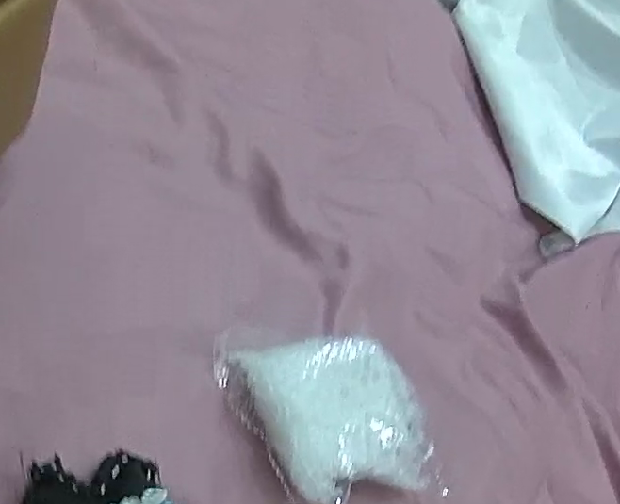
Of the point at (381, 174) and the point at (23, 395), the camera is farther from the point at (381, 174).
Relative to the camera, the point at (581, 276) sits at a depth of 436 mm.
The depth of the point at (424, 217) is 379 mm.
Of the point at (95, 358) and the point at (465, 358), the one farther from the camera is the point at (465, 358).
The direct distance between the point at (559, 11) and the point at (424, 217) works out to 390 mm.
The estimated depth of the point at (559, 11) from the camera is 637 mm.
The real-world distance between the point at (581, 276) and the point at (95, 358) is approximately 327 mm.
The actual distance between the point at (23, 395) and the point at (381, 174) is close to 233 mm.
